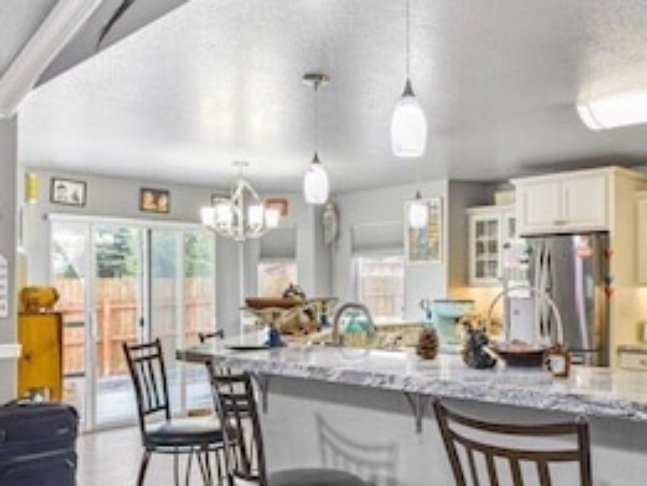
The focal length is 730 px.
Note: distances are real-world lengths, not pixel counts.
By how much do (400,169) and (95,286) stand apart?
3.13 meters

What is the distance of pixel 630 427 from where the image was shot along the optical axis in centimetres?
168

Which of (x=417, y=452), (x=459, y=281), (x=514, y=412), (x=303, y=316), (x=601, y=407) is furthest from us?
(x=459, y=281)

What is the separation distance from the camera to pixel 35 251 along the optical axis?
23.9ft

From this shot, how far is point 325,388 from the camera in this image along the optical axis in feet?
8.96

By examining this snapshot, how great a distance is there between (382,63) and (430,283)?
3906 millimetres

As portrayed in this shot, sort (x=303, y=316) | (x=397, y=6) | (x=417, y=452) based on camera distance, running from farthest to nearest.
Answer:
(x=303, y=316) > (x=397, y=6) > (x=417, y=452)

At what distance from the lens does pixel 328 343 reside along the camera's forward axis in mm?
3813

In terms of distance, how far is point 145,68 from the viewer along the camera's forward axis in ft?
12.6

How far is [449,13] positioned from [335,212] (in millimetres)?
5641

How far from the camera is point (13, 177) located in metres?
4.88

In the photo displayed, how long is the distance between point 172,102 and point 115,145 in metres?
1.58

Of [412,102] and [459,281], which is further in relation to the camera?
[459,281]

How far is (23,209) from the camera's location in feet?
23.5

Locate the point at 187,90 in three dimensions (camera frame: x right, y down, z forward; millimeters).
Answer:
(-676, -807, 4209)

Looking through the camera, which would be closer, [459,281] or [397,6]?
[397,6]

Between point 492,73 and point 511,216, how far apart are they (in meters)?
3.19

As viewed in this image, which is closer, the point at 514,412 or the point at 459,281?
the point at 514,412

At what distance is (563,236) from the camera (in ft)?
18.4

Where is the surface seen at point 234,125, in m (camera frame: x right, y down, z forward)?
(-0.52, -0.76, 5.03)

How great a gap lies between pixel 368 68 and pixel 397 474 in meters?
2.01

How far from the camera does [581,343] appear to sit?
5.34 metres

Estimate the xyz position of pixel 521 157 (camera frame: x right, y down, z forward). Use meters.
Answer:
(1.62, -0.69, 5.74)
